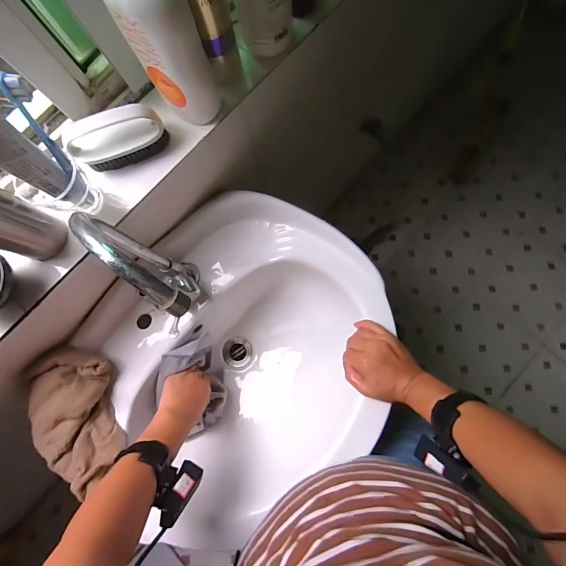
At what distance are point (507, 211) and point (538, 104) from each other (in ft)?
1.423

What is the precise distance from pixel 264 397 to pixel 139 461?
11.68 inches

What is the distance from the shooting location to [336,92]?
1.075 meters

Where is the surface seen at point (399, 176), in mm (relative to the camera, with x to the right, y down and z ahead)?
(474, -435, 1394)

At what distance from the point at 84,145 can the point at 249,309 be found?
1.305 ft

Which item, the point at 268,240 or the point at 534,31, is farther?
the point at 534,31

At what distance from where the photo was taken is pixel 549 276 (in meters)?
1.287

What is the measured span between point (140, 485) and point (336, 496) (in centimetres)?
22.6

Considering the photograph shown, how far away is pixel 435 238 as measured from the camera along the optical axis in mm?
1331

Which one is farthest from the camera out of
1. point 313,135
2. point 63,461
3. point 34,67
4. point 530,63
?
point 530,63

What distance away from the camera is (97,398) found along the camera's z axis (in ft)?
1.800

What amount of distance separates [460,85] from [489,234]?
55.5 centimetres

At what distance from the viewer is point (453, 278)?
1321 mm

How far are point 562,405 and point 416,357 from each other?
1.669 ft

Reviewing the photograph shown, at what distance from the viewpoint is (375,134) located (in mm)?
940

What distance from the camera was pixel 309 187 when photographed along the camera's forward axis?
124.7 centimetres

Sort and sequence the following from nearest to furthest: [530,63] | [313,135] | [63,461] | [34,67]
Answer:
[34,67], [63,461], [313,135], [530,63]

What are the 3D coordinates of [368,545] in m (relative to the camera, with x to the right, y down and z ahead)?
(0.075, 0.232, 0.316)

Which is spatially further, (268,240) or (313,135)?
(313,135)

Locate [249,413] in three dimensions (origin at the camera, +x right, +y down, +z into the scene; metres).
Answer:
(-0.064, 0.249, 0.680)

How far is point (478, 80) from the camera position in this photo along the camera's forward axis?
1.142 meters

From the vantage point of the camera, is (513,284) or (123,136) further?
(513,284)

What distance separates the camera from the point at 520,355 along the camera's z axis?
1258mm
